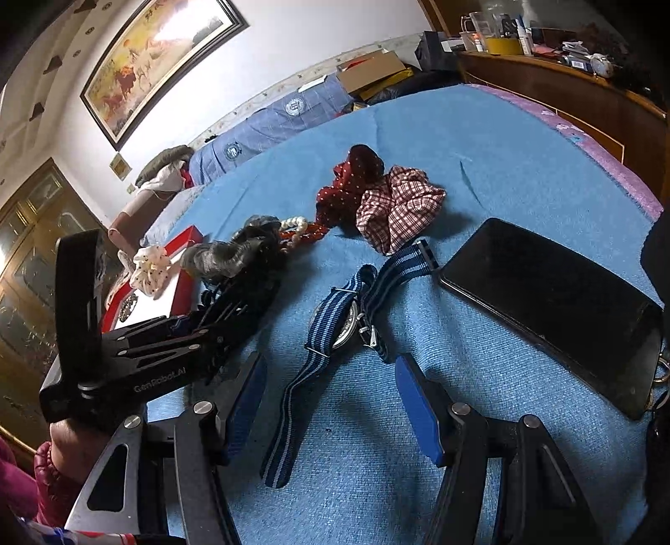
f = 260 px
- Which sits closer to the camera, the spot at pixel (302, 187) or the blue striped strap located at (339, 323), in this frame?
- The nearer one is the blue striped strap located at (339, 323).
